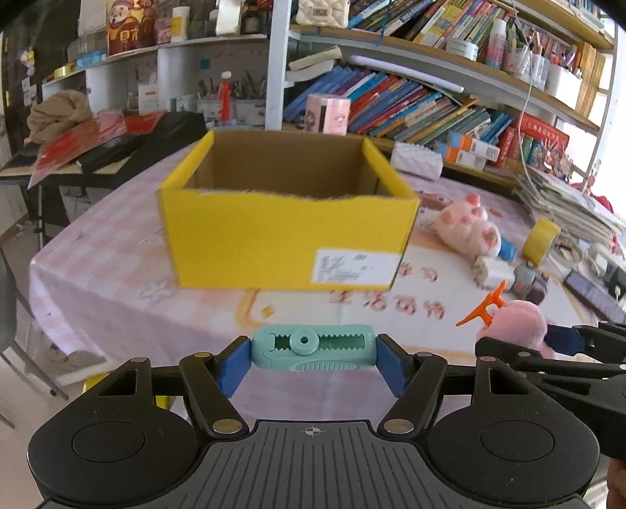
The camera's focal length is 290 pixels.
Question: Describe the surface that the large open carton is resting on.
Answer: It rests on a table covered with a pink and white checked tablecloth.

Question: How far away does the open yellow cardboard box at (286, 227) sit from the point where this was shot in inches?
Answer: approx. 10.1 in

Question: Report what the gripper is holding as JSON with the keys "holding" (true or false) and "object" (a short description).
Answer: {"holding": true, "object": "teal plastic tool with a round knob and a toothed slot"}

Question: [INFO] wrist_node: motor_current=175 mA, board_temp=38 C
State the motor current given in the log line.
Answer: 175 mA

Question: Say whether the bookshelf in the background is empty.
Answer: No, the bookshelf is full of books and other items.

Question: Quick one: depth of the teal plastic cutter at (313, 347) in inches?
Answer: approx. 5.3 in

